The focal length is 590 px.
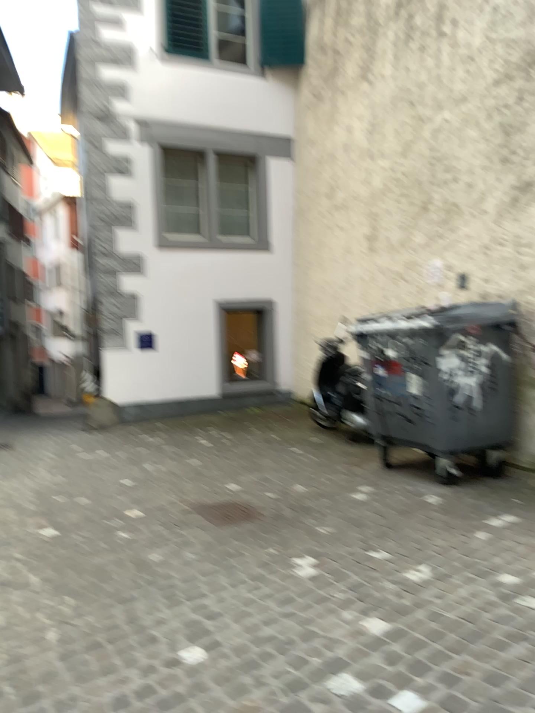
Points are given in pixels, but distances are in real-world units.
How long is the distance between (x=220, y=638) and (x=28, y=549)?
5.80ft

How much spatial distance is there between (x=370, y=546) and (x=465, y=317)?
187 cm

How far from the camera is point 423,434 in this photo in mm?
4520

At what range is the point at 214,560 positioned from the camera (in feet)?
11.1

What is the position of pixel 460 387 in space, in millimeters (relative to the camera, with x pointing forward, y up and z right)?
(4285, -279, 1404)

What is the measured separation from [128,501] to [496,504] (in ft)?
8.77

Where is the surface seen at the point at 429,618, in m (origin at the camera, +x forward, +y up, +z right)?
(2.51, -1.14, 0.69)

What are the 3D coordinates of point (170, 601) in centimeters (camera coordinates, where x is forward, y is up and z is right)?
(294, -126, -48)

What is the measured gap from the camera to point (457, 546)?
325cm

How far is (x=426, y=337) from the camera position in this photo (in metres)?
4.38

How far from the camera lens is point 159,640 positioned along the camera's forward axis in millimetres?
2594

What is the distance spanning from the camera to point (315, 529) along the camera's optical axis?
3.75 metres

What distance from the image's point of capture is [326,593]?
2848 mm

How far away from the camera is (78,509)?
4.36 m

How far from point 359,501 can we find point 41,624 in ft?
7.36

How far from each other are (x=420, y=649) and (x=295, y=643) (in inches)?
19.4

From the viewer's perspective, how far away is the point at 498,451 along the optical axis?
4332mm
